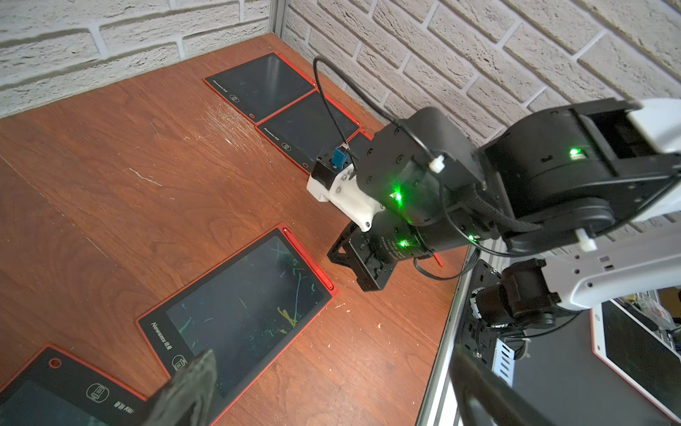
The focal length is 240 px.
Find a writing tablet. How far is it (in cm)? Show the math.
Location: (247, 306)
Edges: (206, 272), (274, 358)
Size in pixels = sqrt((274 - 206)^2 + (358 - 272)^2) = 110 px
Physical size: about 14.2 cm
Distance from the camera = focal length * physical size / size in pixels = 240 * 14.2 / 110 = 31.0 cm
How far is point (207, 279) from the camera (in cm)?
32.4
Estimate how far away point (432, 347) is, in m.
0.39
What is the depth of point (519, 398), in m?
0.07
